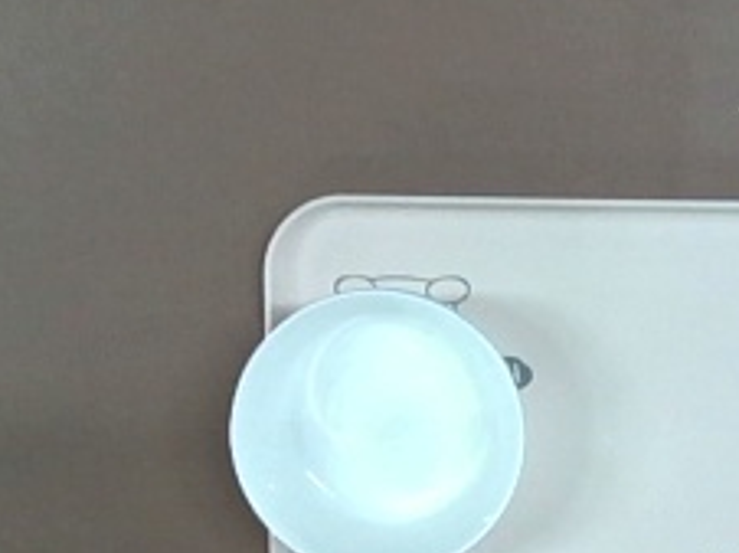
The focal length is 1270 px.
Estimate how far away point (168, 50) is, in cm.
54.1
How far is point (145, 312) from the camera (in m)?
0.559
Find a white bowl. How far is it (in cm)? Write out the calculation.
Location: (377, 446)
Edges: (230, 435), (521, 435)
Apparent span = 521 - 230 = 291 px
Actual span: about 11.9 cm
Depth = focal length * actual span / apparent span = 1270 * 11.9 / 291 = 51.9 cm
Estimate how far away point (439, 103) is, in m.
0.548
